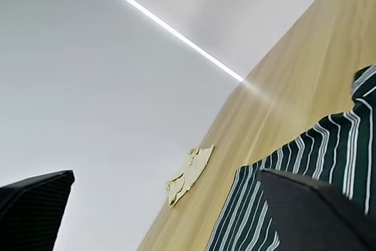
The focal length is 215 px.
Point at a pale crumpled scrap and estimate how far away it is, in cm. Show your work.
Position in the image: (188, 175)
Endpoints: (167, 201), (205, 148)
Size in the image = √((205 - 167)² + (201 - 148)²) = 65 px
Real size ≈ 21.5 cm
Distance from the camera = focal length · real size / size in the image = 215 · 21.5 / 65 = 71.1 cm
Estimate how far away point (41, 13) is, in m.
0.813
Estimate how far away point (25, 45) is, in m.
0.759
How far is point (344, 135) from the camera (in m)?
0.223
